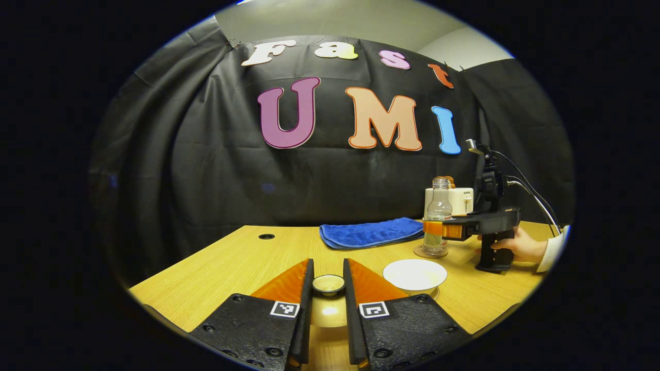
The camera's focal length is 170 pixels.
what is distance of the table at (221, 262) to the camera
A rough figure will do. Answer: 26 centimetres
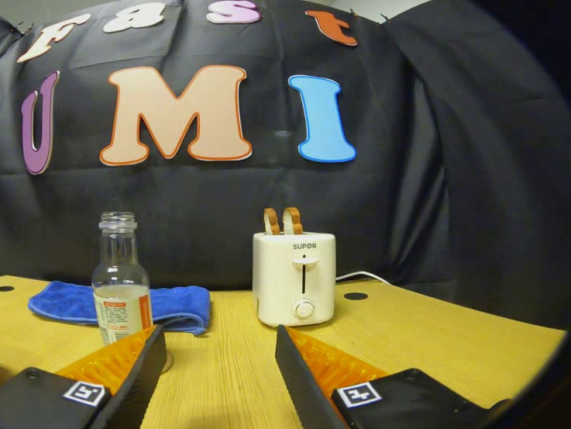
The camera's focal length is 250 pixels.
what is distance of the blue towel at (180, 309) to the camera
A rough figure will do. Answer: 34 centimetres
